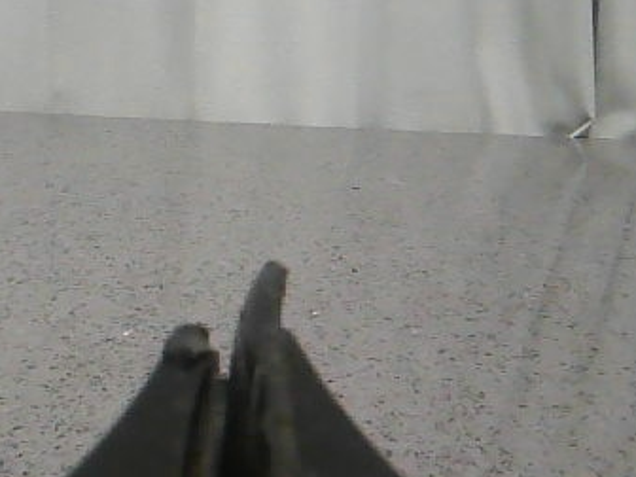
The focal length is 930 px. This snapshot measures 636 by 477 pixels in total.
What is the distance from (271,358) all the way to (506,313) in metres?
0.349

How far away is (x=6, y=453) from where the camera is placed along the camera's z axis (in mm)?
302

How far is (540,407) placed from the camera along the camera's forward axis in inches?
14.28

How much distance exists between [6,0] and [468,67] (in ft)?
1.274

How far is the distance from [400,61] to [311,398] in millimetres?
709

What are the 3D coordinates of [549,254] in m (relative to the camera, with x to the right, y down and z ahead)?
(0.127, 0.008, 0.525)

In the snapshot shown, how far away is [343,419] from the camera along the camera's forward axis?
0.097 metres

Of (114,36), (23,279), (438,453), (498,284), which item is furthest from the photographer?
(114,36)

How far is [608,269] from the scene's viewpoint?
0.513 meters

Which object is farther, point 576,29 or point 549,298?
point 576,29

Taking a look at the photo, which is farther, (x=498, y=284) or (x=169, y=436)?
(x=498, y=284)

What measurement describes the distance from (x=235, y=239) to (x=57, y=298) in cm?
12.0

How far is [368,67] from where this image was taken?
0.785 metres

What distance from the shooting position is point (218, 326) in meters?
0.406

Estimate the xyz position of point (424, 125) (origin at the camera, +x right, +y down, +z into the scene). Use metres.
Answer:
(0.092, -0.098, 0.808)

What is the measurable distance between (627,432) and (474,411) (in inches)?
2.10

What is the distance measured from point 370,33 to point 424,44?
0.156 feet

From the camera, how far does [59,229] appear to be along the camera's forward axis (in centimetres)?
50.7

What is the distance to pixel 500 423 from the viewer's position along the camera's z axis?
348 mm

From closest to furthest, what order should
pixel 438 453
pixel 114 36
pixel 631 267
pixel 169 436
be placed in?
pixel 169 436 → pixel 438 453 → pixel 631 267 → pixel 114 36

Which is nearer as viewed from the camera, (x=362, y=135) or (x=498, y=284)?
(x=498, y=284)

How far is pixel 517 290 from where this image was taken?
1.552ft

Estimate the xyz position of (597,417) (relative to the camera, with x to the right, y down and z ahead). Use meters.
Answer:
(0.102, 0.065, 0.359)
